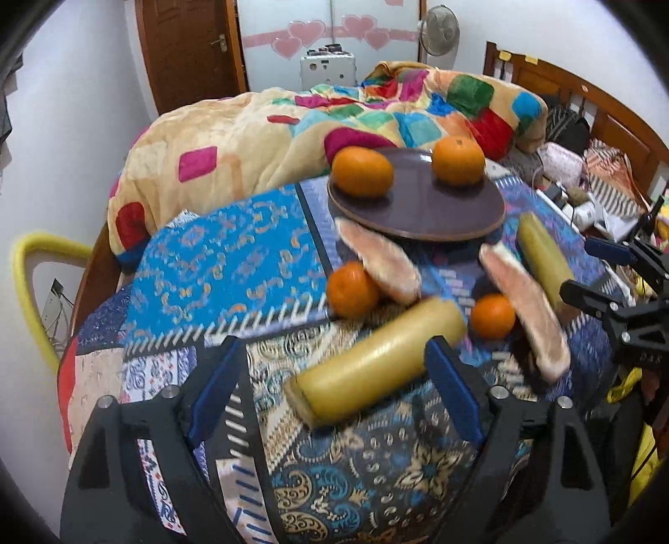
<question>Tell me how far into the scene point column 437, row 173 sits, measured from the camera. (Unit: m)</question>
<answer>Roughly 0.264 meters</answer>
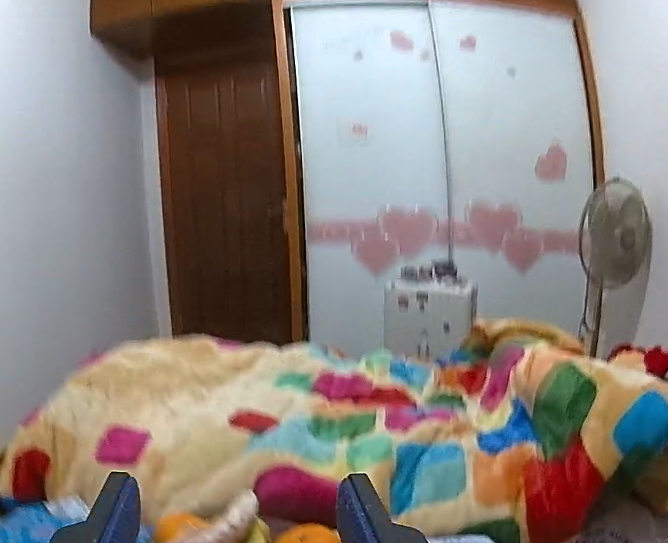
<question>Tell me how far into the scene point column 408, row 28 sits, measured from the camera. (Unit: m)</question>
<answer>Roughly 2.106 meters</answer>
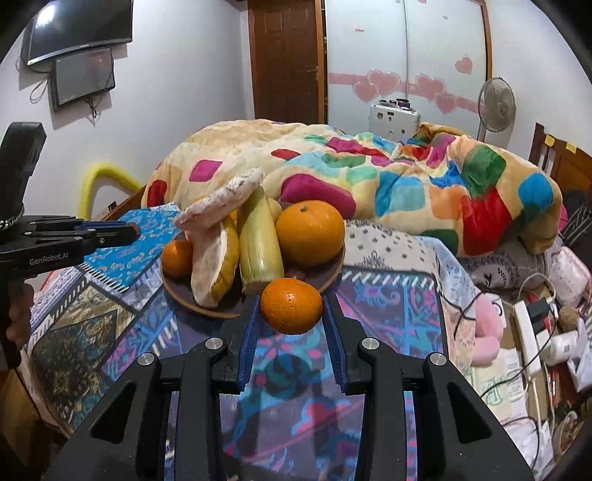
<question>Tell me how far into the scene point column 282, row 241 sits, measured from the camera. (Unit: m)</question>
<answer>Roughly 0.202 meters</answer>
